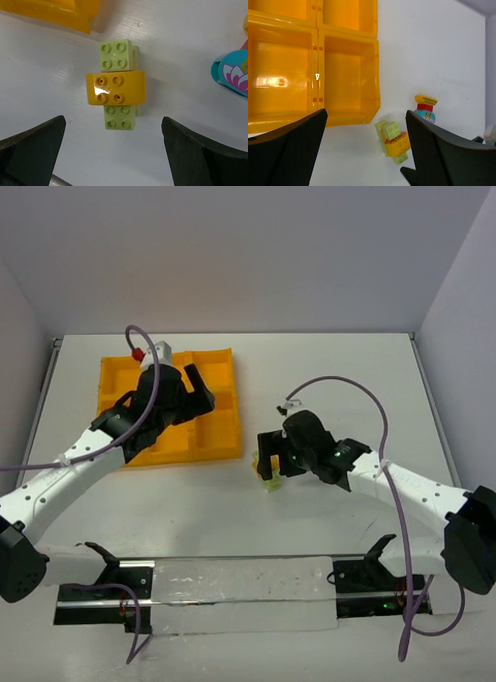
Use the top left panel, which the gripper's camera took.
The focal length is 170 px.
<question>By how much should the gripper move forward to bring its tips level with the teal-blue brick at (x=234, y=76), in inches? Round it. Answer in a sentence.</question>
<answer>Depth-wise, along the approach, the teal-blue brick at (x=234, y=76) lies in front of the fingers by 2 inches.</answer>
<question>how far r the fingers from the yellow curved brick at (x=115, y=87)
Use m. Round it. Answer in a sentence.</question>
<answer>The yellow curved brick at (x=115, y=87) lies roughly 0.03 meters from the fingertips.</answer>
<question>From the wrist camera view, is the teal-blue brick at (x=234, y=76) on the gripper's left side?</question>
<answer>nope</answer>
